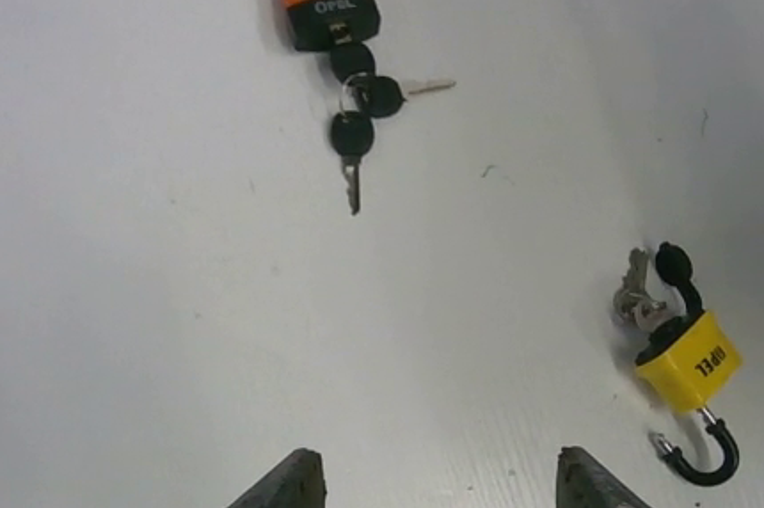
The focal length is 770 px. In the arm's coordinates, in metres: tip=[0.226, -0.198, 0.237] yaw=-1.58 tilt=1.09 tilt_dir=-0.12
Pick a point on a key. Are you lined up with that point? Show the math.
Key: pixel (350, 134)
Where the gripper would land, going straight down: (347, 498)
Error right in the picture ≈ -0.003 m
Error up in the picture ≈ 0.183 m
Picture right, in the arm's axes = (cos(yaw), sin(yaw)) = (cos(-1.58), sin(-1.58)) = (-0.009, -1.000)
Picture up, in the arm's axes = (-sin(yaw), cos(yaw)) = (1.000, -0.009)
Move = error right · picture right + error up · picture up = -0.003 · (-0.009, -1.000) + 0.183 · (1.000, -0.009) = (0.183, 0.001) m
New position = tip + move = (0.226, -0.198) + (0.183, 0.001) = (0.409, -0.197) m
Length of the move = √(0.183² + 0.001²) = 0.183 m
Lined up (within 0.02 m)? 0.183 ≥ 0.02, so no
